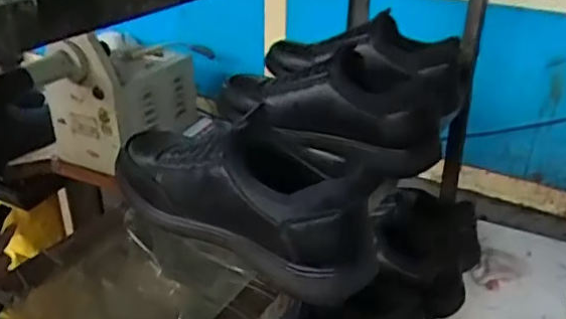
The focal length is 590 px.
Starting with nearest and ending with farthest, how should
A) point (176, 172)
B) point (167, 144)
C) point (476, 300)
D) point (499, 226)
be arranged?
point (176, 172), point (167, 144), point (476, 300), point (499, 226)

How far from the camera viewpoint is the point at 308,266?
41.8 centimetres

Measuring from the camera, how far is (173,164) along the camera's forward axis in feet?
1.63

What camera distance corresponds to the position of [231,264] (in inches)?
18.97

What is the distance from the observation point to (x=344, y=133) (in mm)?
628

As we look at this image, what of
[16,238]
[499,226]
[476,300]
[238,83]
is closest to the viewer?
[238,83]

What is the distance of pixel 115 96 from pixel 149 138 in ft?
2.40

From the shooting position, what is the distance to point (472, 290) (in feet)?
3.36

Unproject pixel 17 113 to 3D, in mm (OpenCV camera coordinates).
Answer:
(-615, -107, 1353)

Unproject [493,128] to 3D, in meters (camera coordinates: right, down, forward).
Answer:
(0.418, -0.062, 1.166)

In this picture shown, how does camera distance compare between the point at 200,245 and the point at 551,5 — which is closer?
the point at 200,245

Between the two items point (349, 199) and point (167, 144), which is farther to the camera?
point (167, 144)

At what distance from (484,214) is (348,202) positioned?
100.8cm

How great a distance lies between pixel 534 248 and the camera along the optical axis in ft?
3.82

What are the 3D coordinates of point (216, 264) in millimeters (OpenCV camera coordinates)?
(-56, 88, 493)

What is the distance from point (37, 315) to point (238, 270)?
6.04 inches

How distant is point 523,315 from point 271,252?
718mm

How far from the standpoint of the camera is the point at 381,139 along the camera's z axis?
607 millimetres

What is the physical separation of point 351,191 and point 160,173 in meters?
0.18

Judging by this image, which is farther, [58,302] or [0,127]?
[0,127]

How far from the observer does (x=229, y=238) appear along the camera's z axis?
47.5cm

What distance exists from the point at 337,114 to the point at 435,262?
0.33 meters

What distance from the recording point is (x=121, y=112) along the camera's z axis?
1324mm
